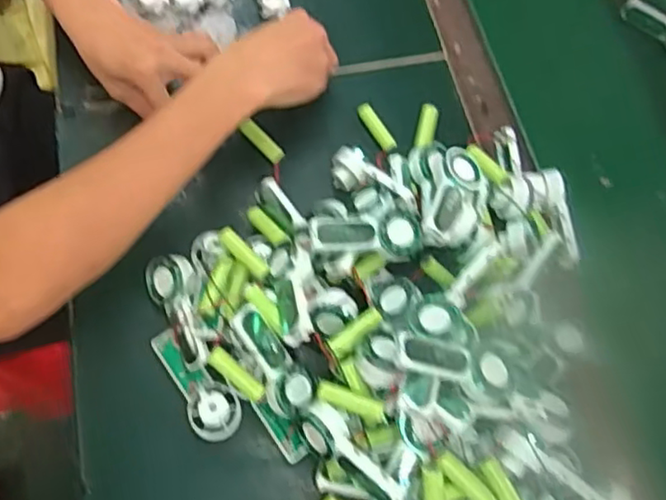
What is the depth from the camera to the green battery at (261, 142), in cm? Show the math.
Opposite edges: (243, 122), (281, 161)
Physical size across the view ≈ 5.2 cm
Size in the image = √((281 − 243)² + (161 − 122)²) = 54 px
Focal length ≈ 640 px
Depth = focal length × physical size ÷ size in the image = 640 × 5.2 ÷ 54 = 61.6 cm
